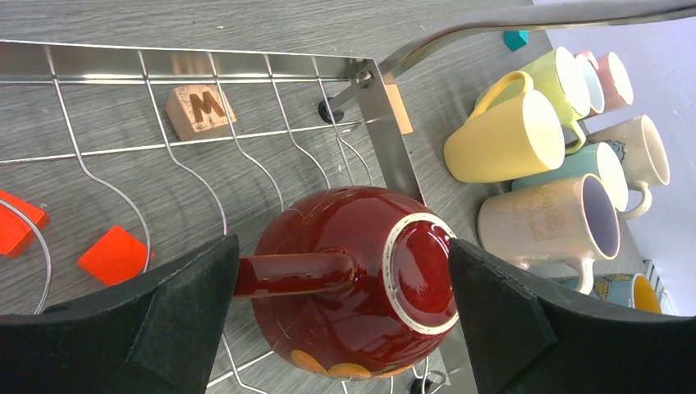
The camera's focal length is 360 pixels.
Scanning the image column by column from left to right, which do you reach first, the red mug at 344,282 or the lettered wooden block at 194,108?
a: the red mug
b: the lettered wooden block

b

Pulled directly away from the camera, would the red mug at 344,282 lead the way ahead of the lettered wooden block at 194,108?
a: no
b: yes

a

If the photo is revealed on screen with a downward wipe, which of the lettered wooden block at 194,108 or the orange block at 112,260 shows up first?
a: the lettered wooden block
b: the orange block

a

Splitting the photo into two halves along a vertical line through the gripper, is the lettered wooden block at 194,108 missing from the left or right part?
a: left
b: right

b

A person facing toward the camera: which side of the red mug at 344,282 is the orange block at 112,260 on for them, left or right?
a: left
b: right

b

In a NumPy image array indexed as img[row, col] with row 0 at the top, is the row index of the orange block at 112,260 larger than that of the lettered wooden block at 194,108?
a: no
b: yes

b

